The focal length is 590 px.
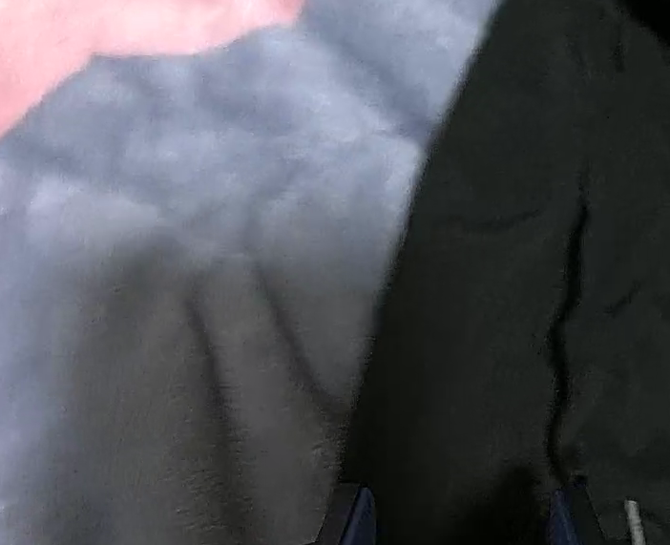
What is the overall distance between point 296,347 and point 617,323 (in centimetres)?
9.0

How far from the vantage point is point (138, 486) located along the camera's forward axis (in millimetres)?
142

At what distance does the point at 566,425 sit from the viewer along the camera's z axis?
14.5 cm

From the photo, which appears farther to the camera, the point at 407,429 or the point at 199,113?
the point at 199,113

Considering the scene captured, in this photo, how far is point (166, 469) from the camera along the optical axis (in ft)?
0.472

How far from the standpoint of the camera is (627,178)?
0.162 metres

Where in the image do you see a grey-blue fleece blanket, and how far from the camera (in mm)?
(79, 287), 150 mm

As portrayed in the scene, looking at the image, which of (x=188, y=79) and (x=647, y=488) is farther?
(x=188, y=79)

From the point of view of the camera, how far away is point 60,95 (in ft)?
0.520

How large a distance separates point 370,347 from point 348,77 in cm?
8.2

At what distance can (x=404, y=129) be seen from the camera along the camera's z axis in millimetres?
173

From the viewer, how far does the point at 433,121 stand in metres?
0.175

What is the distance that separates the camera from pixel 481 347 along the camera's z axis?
5.70 inches

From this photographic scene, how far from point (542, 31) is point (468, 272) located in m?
0.086

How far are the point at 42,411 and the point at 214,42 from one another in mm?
114

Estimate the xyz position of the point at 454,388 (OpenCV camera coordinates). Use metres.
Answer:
(0.029, 0.029, 0.142)

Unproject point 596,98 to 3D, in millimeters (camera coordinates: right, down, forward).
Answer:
(79, -57, 166)
